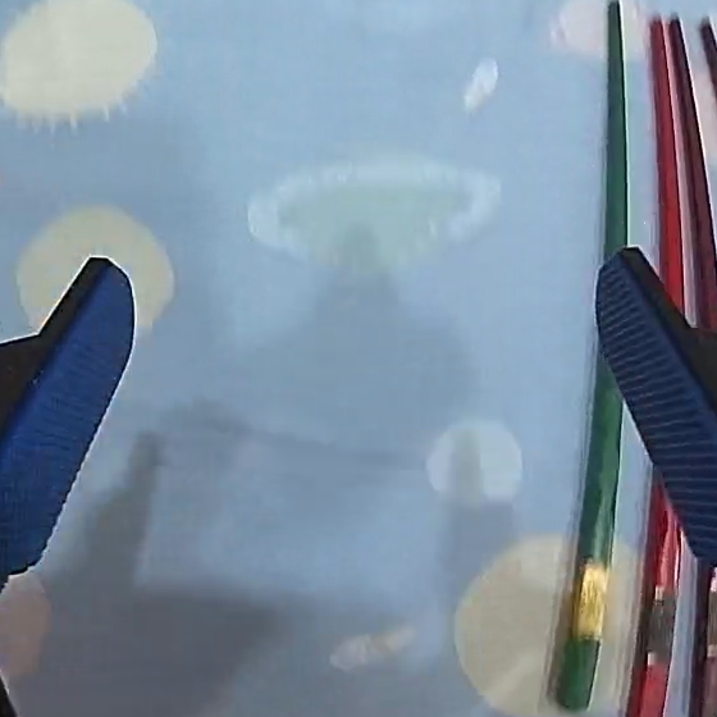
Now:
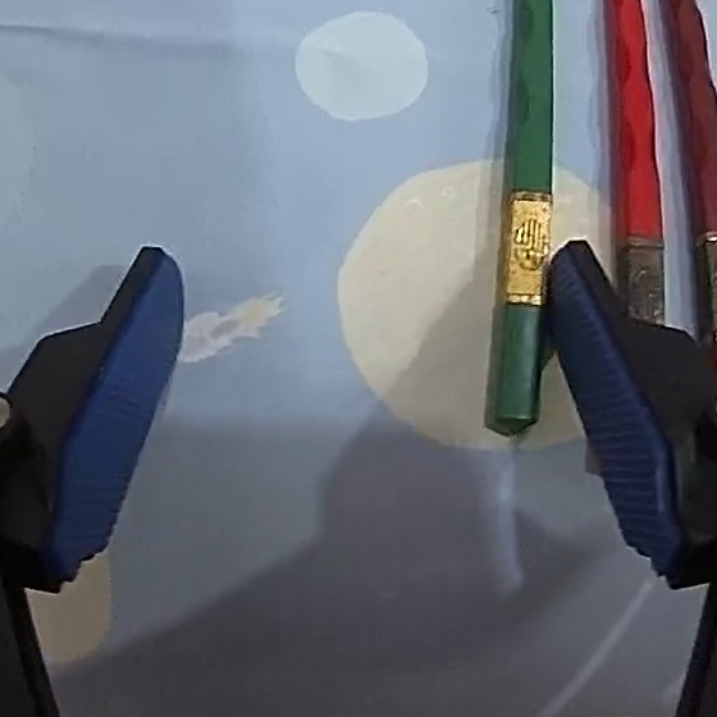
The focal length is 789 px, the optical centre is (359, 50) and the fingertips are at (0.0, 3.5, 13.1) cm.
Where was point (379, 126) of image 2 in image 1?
[487, 507]
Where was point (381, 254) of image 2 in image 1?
[487, 601]
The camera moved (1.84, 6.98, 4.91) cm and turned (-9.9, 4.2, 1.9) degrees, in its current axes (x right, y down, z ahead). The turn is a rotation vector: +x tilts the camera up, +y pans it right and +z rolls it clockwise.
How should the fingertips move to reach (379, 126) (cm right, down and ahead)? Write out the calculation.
Same point in image 1: (487, 507)
Lens distortion: too large to triangulate
Estimated depth ~ 14.1 cm
Right of the camera = (x - centre x) * depth / focal length = (379 - 359) * 14.1 / 789 = 0.4 cm
Down from the camera = (y - centre y) * depth / focal length = (126 - 50) * 14.1 / 789 = 1.4 cm
From the fingertips = (right, down, depth) - fingertips = (0.4, 1.4, 14.1) - (0.0, 3.5, 13.1) = (0.4, -2.1, 1.0) cm
If I closed now, would that point be between the fingertips? no
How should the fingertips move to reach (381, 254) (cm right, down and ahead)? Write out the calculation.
Same point in image 1: (487, 601)
Lens distortion: too large to triangulate
Estimated depth ~ 12.8 cm
Right of the camera = (x - centre x) * depth / focal length = (381 - 359) * 12.8 / 789 = 0.4 cm
Down from the camera = (y - centre y) * depth / focal length = (254 - 50) * 12.8 / 789 = 3.3 cm
From the fingertips = (right, down, depth) - fingertips = (0.4, 3.3, 12.8) - (0.0, 3.5, 13.1) = (0.4, -0.2, -0.3) cm
If I closed now, would that point be between the fingertips? yes
